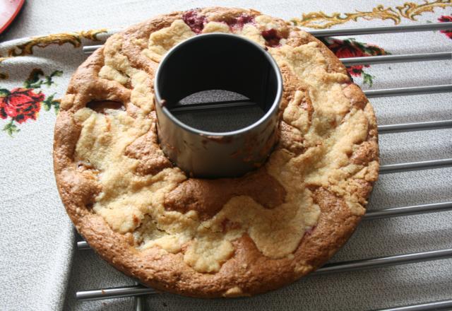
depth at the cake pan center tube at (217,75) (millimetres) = 559
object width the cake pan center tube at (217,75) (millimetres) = 94
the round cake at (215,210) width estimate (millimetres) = 249
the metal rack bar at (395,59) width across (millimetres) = 6
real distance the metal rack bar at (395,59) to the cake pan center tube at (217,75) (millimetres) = 206
